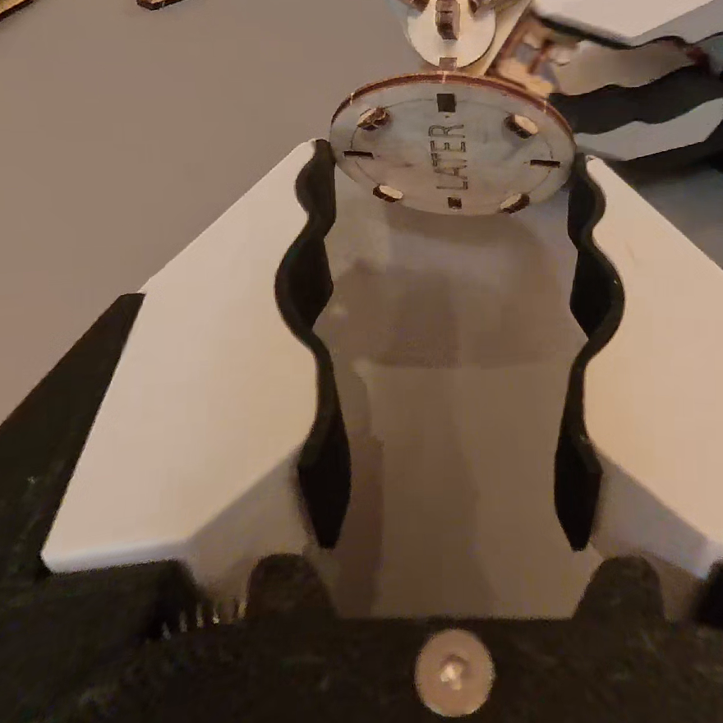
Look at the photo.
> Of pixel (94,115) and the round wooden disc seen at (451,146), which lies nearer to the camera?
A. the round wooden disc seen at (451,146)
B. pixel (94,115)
A
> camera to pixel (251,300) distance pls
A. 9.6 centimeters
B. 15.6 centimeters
A
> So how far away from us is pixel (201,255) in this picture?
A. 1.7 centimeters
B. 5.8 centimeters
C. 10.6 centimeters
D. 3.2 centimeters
C
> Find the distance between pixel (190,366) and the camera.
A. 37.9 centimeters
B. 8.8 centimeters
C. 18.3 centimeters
B
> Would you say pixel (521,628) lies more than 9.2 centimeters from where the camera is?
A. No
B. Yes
A
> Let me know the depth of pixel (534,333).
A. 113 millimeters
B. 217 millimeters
B
